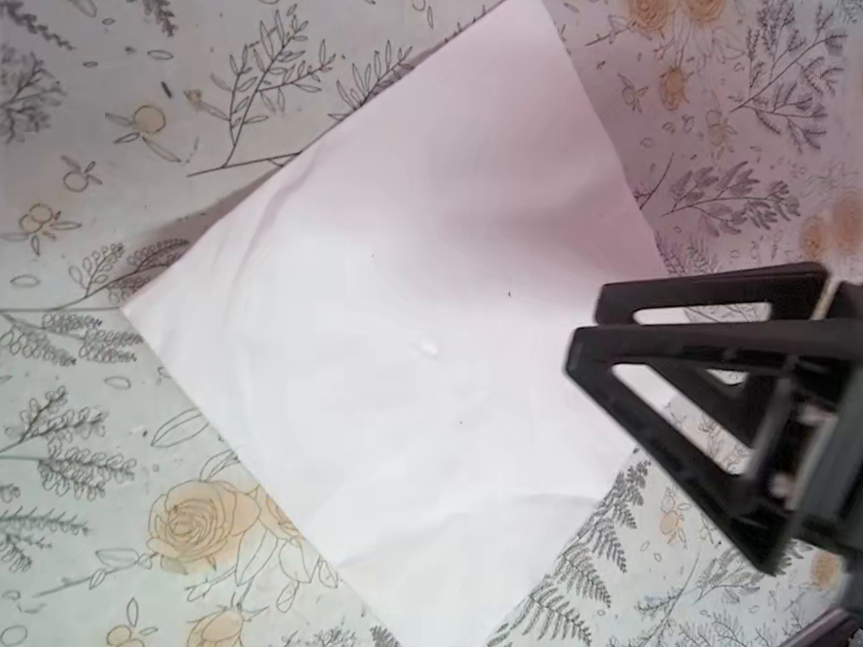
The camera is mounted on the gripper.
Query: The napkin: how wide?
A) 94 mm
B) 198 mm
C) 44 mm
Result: B)
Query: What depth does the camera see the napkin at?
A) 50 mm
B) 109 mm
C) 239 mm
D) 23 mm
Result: C)
